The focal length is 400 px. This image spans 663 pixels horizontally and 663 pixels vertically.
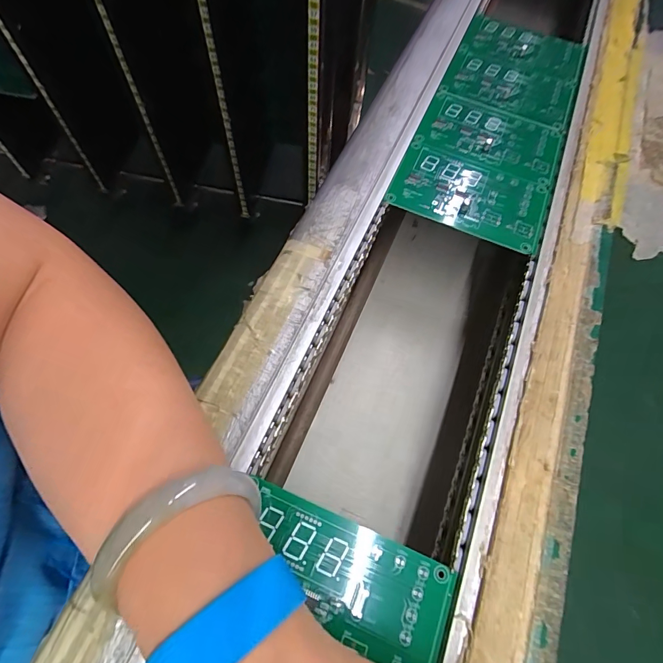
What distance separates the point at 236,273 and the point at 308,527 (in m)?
1.040

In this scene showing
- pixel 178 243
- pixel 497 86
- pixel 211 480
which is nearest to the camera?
pixel 211 480

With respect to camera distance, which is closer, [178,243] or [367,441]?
[367,441]

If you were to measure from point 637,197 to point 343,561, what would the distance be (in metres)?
0.352

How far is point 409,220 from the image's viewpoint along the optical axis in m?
0.439

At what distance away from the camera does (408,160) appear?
0.332 metres

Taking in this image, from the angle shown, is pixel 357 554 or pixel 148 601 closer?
pixel 148 601

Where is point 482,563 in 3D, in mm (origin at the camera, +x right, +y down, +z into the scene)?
(78, 120, 205)

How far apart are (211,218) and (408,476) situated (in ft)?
3.122

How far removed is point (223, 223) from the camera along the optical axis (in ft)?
3.593

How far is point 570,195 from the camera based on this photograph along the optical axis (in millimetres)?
316

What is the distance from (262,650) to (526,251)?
0.295 meters

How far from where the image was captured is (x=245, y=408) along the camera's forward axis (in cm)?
22.6

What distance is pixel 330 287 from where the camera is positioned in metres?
0.270

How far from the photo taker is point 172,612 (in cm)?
13.1

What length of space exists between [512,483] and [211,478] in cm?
16.3

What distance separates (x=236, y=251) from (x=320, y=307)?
941 mm

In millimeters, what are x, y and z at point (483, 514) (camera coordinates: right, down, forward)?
(84, 101, 220)

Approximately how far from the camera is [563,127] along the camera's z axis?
0.364 meters

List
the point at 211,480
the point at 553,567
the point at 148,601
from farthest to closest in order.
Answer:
1. the point at 553,567
2. the point at 211,480
3. the point at 148,601

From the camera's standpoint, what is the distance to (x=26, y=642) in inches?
9.95

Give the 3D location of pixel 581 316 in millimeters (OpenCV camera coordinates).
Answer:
(168, -10, 267)

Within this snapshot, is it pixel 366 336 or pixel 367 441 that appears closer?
pixel 367 441
